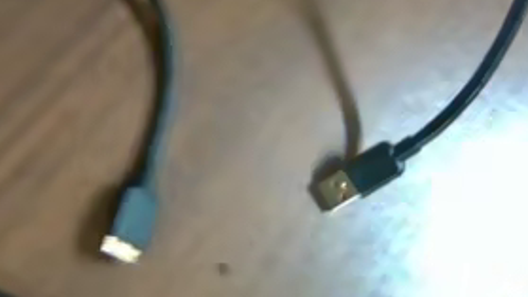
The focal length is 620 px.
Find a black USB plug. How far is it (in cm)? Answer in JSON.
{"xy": [371, 169], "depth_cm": 25.2}
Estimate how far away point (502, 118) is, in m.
0.272
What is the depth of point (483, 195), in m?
0.264
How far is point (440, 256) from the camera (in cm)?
25.4
